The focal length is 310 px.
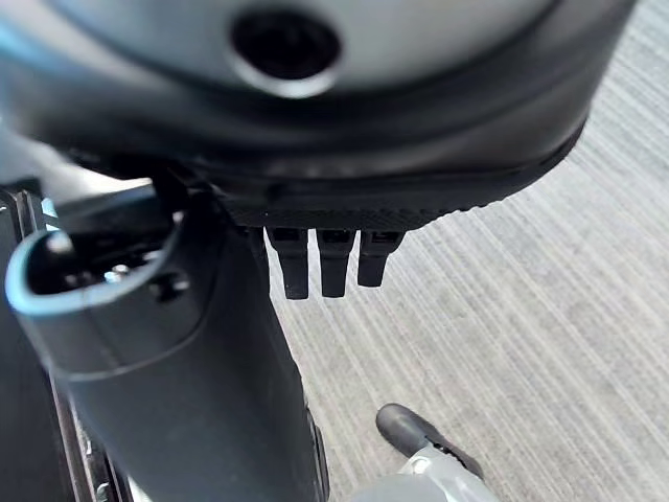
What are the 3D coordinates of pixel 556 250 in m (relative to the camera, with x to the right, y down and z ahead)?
(0.416, -0.021, 0.587)

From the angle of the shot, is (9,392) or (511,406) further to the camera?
(511,406)

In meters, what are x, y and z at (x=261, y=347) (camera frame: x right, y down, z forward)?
(-0.016, 0.019, 0.070)

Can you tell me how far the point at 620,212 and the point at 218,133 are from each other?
75.5cm

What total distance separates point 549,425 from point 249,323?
2.136ft

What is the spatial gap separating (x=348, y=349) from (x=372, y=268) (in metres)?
0.531

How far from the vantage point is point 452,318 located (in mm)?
614

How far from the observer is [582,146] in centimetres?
61.6

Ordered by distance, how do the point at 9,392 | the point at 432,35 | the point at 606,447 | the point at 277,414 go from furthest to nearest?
the point at 606,447 > the point at 9,392 > the point at 277,414 > the point at 432,35

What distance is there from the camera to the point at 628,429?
49.3 centimetres

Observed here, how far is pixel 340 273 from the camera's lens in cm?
16.4

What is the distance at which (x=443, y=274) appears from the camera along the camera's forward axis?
2.092 feet

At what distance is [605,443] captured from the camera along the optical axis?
0.497 m

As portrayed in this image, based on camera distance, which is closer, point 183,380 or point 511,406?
point 183,380

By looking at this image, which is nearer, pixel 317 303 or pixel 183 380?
pixel 183 380

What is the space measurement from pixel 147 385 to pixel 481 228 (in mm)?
677

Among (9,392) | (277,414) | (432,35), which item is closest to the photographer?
(432,35)

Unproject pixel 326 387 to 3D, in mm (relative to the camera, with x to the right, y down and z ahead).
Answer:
(-14, 262, 658)

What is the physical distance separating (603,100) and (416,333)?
0.595m

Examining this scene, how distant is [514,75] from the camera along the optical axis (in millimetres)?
45

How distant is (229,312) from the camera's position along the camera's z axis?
0.060 metres

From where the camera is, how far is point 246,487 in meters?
0.070

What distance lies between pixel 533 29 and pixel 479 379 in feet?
2.084
